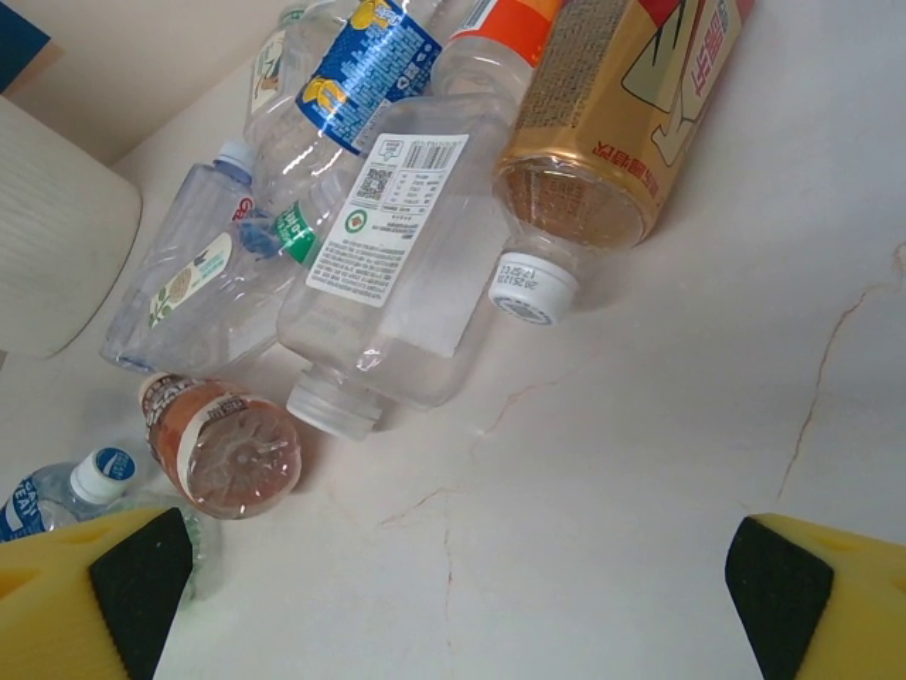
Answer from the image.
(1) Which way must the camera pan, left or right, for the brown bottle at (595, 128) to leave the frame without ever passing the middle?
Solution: left
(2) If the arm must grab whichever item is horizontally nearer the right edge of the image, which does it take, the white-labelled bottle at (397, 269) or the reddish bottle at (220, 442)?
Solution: the white-labelled bottle
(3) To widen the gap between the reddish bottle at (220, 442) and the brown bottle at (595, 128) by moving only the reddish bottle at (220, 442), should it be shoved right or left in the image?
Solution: left
